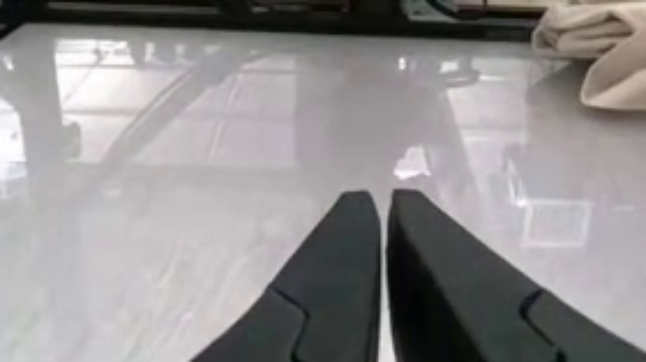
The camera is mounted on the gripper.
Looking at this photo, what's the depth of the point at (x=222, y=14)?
0.785 metres
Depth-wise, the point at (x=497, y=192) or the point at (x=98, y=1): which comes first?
the point at (x=497, y=192)
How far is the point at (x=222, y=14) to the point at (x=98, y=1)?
0.153 metres
